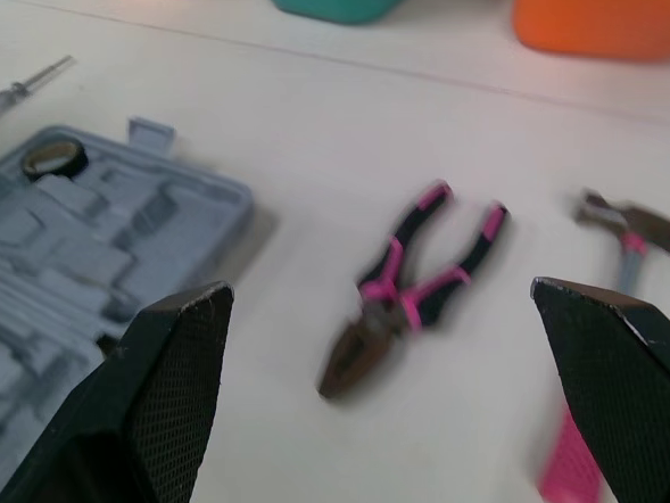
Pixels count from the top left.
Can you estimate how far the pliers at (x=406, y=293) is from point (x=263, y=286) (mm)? 84 mm
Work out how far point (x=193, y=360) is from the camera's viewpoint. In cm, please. 8 cm
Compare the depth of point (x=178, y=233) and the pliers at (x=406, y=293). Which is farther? point (x=178, y=233)
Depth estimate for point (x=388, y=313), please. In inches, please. 9 in
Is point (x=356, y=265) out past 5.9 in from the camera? yes
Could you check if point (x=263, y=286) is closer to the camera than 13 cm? no
